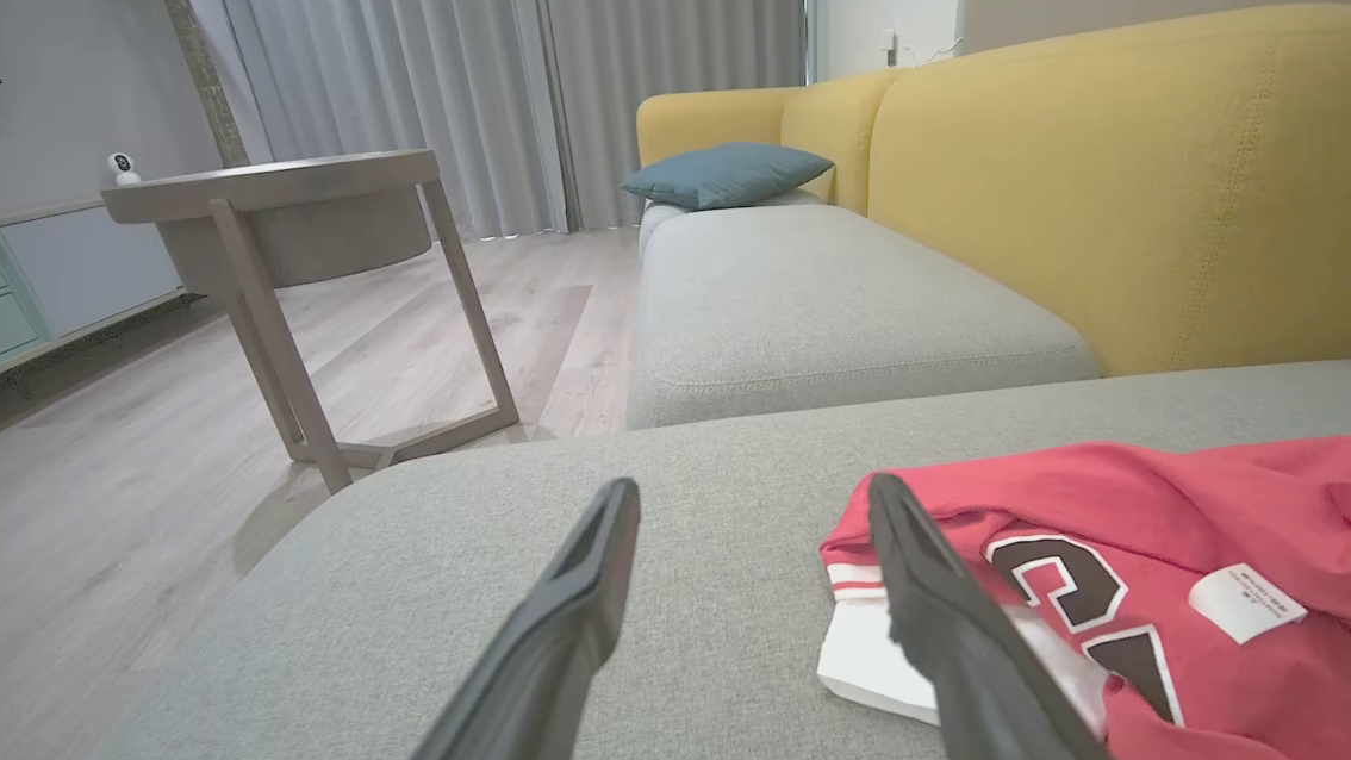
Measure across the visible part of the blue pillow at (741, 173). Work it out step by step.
Real size ≈ 65.7 cm
Edges: (622, 187), (833, 163)
Size in pixels = √((833 − 622)² + (187 − 163)²) = 212 px
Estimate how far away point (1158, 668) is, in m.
0.190
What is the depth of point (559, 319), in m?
2.003
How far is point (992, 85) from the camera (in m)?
0.964
